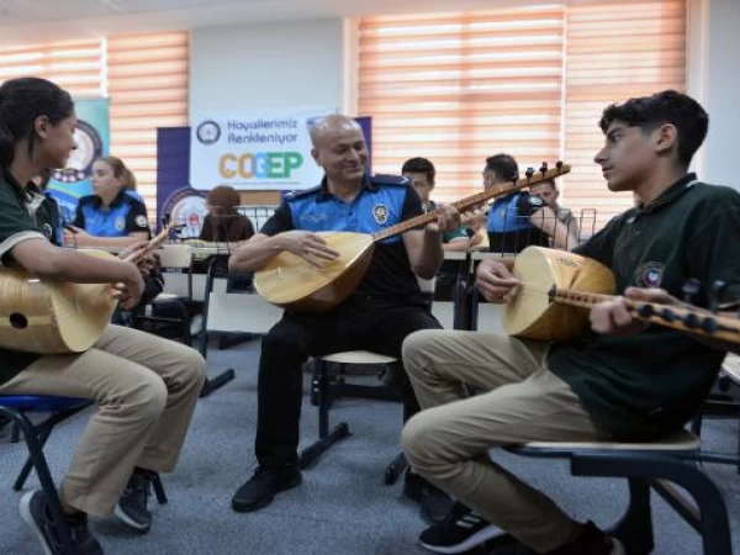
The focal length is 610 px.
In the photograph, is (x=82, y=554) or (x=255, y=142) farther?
(x=255, y=142)

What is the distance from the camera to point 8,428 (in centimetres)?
243

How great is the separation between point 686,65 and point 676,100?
4.09 metres

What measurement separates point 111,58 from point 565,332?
5.68m

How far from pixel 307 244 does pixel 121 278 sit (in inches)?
26.7

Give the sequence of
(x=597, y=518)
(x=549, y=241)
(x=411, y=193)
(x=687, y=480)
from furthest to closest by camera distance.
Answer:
(x=549, y=241), (x=411, y=193), (x=597, y=518), (x=687, y=480)

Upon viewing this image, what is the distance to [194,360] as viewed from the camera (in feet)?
5.55

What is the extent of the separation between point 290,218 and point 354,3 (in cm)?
315

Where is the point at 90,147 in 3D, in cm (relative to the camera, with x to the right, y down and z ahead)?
(-258, -120, 556)

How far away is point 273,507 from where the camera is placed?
179cm

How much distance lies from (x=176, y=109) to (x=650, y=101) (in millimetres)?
5056

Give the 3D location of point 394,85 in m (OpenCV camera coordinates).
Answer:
(0.20, -1.62, 5.19)

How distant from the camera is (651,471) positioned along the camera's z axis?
110 centimetres

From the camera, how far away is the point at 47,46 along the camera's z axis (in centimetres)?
595

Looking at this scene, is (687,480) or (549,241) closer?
(687,480)

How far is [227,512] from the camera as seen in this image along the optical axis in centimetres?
176

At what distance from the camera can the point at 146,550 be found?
60.6 inches

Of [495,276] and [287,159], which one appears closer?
[495,276]

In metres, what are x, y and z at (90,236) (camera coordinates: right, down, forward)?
(-1.59, -0.23, 3.42)

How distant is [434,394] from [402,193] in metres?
0.84

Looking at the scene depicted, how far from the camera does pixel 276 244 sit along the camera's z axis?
204cm

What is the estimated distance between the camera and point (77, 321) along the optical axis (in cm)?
144

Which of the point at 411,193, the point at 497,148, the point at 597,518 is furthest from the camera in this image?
the point at 497,148
